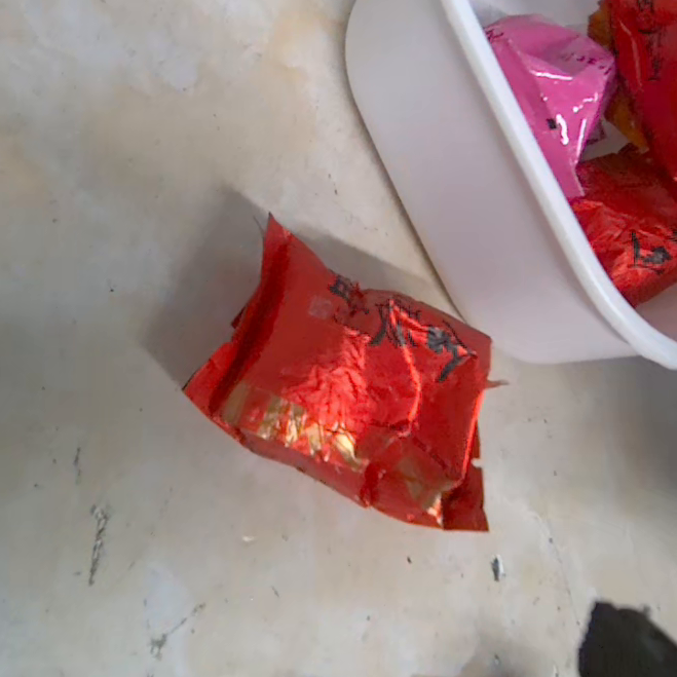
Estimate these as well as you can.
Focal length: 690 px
The red packet seen at x=344, y=380 measures 0.070 metres across.
